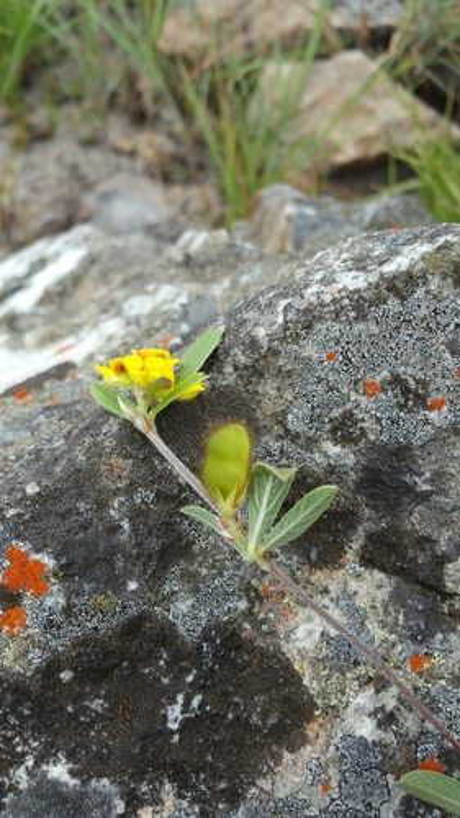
Need the yellow flower cluster at column 148, row 373's length. Reply in plain English.
Answer:
About 2.9 cm, I think.
the green leaf at column 266, row 498, width
Reply in plain English.
Answer:
I'd put it at 0.9 cm.
